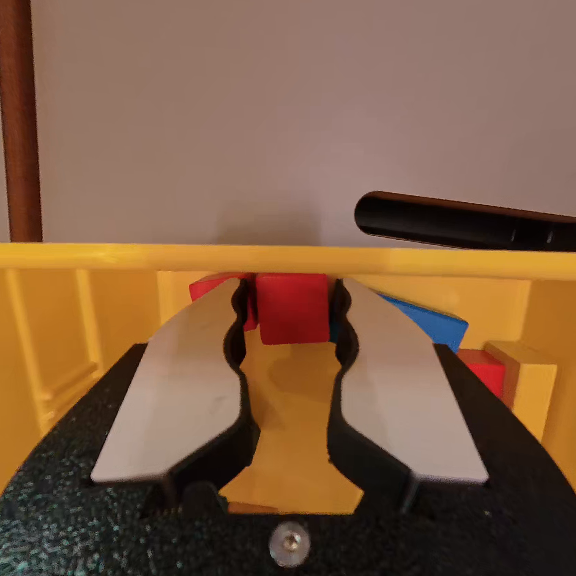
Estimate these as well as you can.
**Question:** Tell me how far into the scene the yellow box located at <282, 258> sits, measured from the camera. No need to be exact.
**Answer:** approx. 0.07 meters

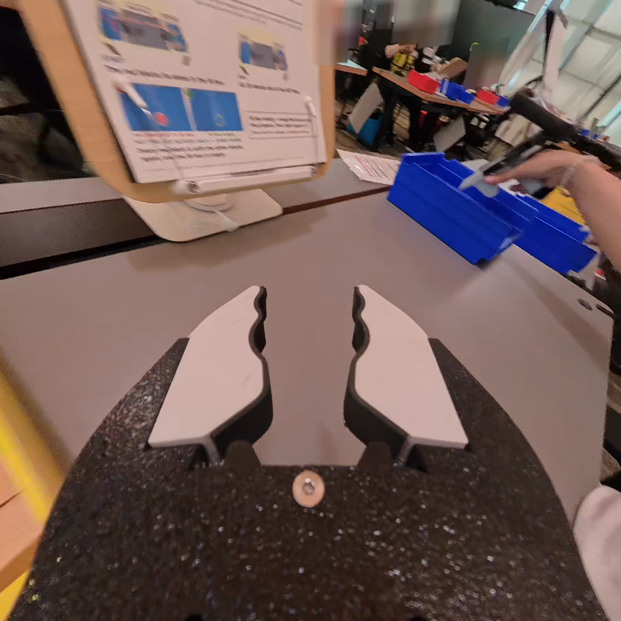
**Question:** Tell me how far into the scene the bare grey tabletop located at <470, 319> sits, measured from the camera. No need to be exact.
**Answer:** approx. 0.45 meters

